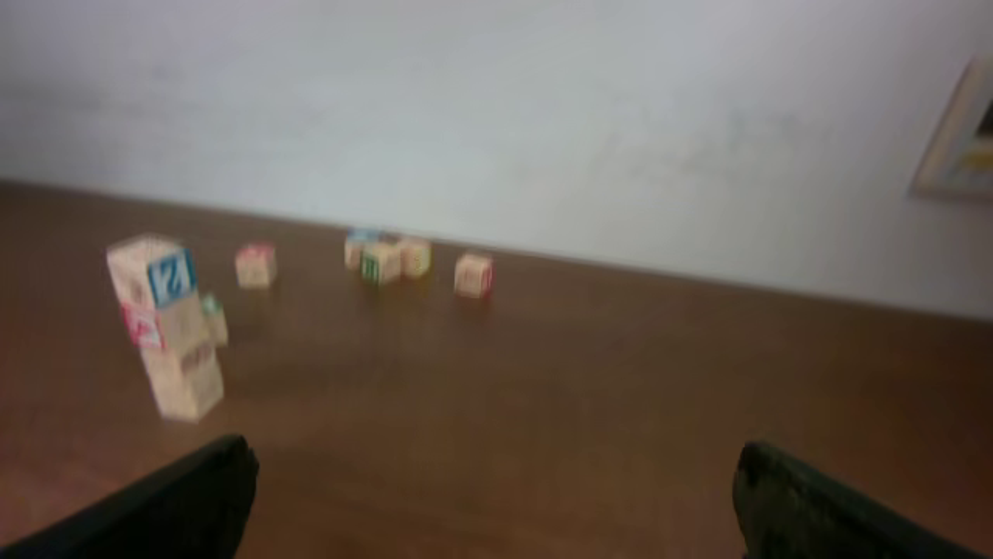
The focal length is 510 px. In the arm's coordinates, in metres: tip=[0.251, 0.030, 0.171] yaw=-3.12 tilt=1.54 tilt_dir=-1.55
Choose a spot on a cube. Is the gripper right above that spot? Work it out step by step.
Cube: pixel (474, 266)
Where the gripper would land: below the picture
Offset right in the picture ≈ -0.010 m
Offset up in the picture ≈ 0.407 m
Picture right, in the arm's axes = (cos(yaw), sin(yaw)) = (cos(-3.12), sin(-3.12)) = (-1.000, -0.022)
Picture up, in the arm's axes = (-sin(yaw), cos(yaw)) = (0.022, -1.000)
Move = offset right × picture right + offset up × picture up = -0.010 × (-1.000, -0.022) + 0.407 × (0.022, -1.000) = (0.019, -0.407) m
Target = tip + move = (0.251, 0.030) + (0.019, -0.407) = (0.270, -0.377) m
Length of the move = √(0.019² + (-0.407)²) = 0.407 m
Lined up (within 0.02 m)? 0.407 ≥ 0.02, so no
